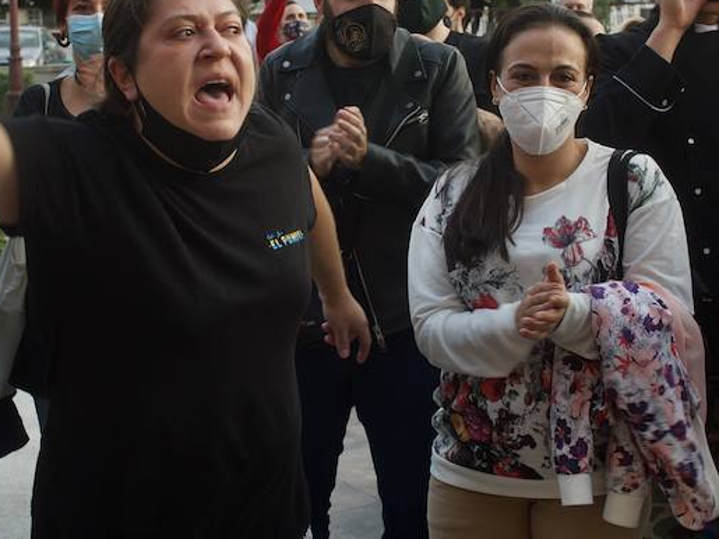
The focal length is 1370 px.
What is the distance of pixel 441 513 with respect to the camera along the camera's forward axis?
9.86 ft

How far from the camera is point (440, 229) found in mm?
3072

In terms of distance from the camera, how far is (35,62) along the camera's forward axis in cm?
4106

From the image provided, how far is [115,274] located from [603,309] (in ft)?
3.52

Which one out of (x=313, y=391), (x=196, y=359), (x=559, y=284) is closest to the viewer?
(x=196, y=359)

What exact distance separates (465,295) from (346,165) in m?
0.67

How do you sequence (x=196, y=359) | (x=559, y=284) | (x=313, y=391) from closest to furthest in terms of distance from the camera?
1. (x=196, y=359)
2. (x=559, y=284)
3. (x=313, y=391)

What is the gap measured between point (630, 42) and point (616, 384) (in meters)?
1.11

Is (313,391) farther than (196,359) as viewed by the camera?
Yes

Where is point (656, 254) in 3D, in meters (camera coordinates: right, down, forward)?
(0.64, -0.03, 2.93)

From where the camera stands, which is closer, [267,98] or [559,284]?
[559,284]

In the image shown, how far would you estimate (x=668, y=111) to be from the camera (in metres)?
3.39

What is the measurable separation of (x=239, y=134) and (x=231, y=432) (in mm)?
518

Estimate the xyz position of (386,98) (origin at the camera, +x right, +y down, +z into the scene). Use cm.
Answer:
(8, -48, 386)

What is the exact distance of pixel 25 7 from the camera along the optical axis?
53380 millimetres

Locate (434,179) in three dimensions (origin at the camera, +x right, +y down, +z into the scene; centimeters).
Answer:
(20, -24, 363)

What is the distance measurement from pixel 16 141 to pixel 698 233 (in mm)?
1835

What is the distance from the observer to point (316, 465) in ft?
12.7

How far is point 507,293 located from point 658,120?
0.76 metres

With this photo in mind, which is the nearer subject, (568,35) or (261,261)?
(261,261)

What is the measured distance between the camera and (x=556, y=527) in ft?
9.48

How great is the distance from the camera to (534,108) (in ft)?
9.74

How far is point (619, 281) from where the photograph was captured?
2906 mm
